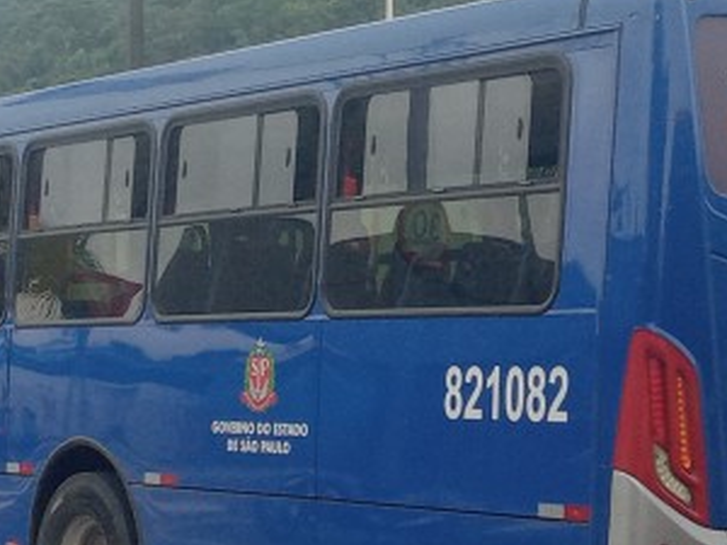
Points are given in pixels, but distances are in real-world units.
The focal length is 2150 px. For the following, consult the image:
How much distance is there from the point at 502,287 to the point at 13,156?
185 inches

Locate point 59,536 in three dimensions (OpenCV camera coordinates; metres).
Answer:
(-1.72, 1.50, 12.12)

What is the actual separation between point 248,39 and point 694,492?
121ft

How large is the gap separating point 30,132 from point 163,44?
33.9m

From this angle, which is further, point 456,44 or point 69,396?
point 69,396

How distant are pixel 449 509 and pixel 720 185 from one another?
185 cm

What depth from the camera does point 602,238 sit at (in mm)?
8784

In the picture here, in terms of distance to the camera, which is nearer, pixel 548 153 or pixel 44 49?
pixel 548 153

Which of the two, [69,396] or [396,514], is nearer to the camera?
[396,514]

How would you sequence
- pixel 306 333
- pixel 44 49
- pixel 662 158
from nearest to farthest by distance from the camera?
pixel 662 158
pixel 306 333
pixel 44 49

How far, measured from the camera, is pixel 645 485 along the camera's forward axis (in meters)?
8.60

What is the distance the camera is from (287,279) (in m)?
10.6

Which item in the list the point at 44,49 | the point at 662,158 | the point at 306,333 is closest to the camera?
the point at 662,158

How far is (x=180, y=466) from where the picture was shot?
11.2 meters

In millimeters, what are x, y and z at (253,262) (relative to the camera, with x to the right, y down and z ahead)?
(-558, -49, 10852)

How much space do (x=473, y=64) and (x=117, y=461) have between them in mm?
3430

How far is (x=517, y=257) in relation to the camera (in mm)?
9185

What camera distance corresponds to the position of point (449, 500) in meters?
9.36

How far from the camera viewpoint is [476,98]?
375 inches

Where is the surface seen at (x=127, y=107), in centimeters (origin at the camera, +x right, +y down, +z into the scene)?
(-133, -92, 1202)

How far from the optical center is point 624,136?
28.8ft

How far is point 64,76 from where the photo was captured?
4242 cm

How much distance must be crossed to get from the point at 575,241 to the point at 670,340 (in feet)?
1.95
